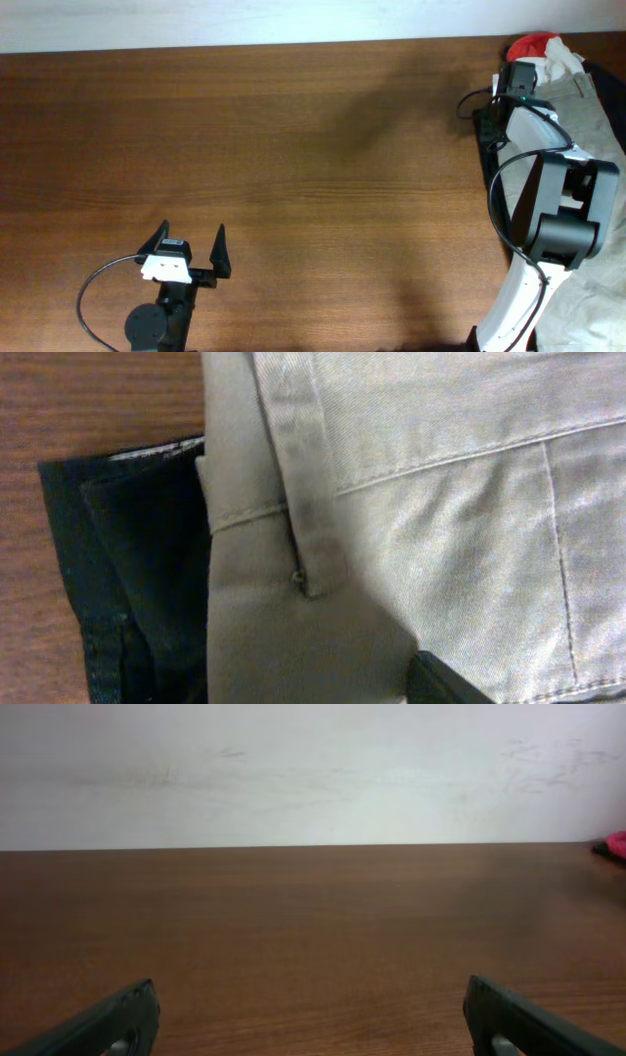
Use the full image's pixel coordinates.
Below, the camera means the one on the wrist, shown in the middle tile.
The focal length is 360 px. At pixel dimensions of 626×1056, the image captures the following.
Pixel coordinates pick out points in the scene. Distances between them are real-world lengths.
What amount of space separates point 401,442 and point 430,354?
0.077ft

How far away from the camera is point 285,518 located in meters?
0.086

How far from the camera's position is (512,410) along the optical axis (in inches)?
3.64

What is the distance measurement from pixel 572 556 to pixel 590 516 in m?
0.011

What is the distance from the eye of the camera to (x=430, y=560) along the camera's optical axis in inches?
3.60

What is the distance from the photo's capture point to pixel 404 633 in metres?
0.092

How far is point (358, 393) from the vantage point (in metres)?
0.088

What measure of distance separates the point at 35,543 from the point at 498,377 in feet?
0.415

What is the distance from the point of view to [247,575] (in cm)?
8.4

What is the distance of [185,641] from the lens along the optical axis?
0.093 meters

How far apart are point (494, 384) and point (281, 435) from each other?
0.185ft

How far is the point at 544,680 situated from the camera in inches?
3.74

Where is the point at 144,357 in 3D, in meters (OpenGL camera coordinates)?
(-0.046, 0.047, -0.101)

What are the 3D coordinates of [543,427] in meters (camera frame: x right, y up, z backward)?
(0.060, 0.026, -0.093)
